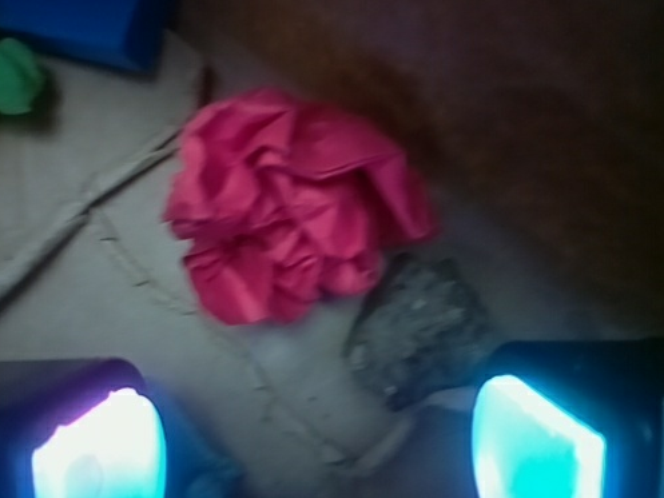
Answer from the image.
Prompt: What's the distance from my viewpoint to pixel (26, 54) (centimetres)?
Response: 11

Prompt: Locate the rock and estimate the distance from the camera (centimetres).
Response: (418, 330), 11 centimeters

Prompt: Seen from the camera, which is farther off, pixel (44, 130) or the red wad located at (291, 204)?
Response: pixel (44, 130)

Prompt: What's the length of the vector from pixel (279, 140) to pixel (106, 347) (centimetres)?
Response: 8

